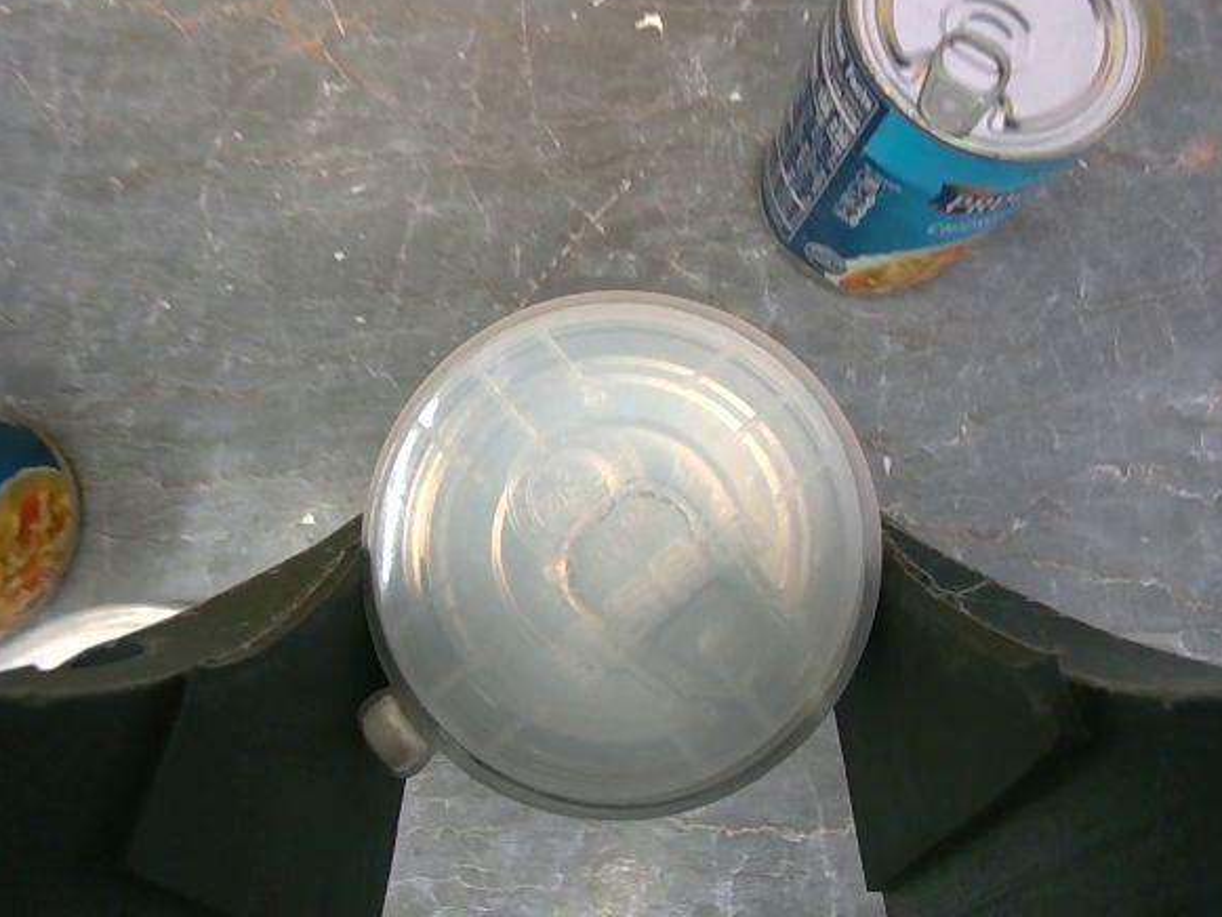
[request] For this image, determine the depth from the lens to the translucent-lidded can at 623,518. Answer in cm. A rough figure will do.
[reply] Roughly 10 cm
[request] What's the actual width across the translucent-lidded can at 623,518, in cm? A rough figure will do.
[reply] Roughly 7 cm
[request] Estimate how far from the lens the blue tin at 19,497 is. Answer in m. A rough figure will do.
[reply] Roughly 0.25 m
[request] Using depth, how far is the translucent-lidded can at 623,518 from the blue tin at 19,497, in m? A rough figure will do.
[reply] Roughly 0.24 m
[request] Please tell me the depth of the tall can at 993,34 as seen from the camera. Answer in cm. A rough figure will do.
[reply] Roughly 21 cm
